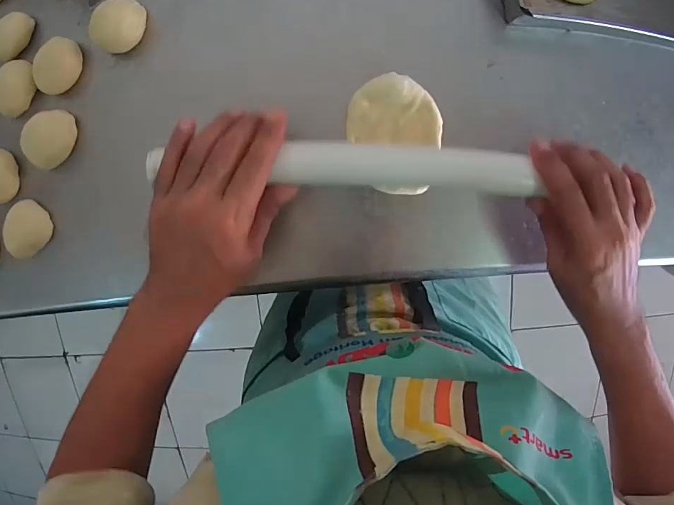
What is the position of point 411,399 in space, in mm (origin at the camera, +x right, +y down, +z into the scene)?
(51, 98, 281)

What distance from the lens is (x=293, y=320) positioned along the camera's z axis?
1.581ft

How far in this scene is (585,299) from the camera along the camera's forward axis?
296mm

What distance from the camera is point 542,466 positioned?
0.219 m

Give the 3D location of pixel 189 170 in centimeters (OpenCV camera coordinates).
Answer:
(-10.2, -5.9, 29.1)

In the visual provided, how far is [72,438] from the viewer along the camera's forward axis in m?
0.272

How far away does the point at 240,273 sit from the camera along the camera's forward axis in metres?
0.308

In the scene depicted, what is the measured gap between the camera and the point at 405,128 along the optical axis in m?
0.362

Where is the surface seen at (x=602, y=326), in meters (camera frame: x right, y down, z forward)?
(0.206, 0.051, 0.291)

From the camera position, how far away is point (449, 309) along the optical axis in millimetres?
503

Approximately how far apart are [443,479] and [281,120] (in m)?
0.259

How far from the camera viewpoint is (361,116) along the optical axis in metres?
0.363

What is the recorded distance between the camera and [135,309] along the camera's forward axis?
29.7 cm
